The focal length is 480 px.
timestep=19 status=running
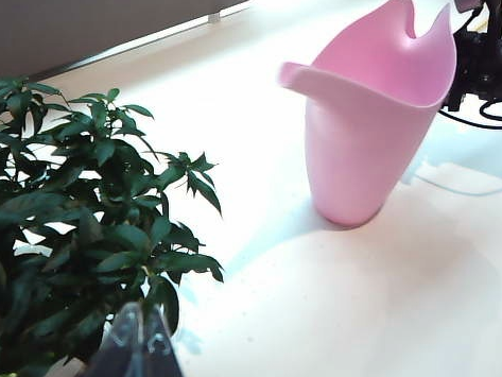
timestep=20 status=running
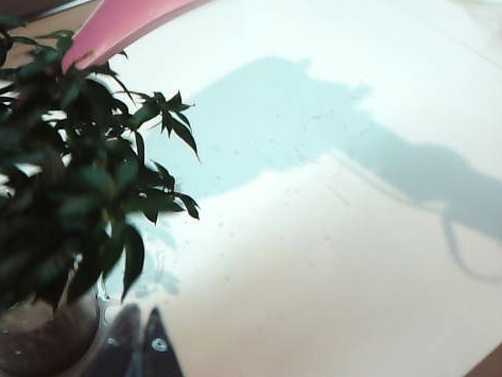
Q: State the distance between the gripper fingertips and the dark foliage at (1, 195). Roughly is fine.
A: around 14cm
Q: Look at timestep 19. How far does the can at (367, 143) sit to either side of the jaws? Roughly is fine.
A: right by 17cm
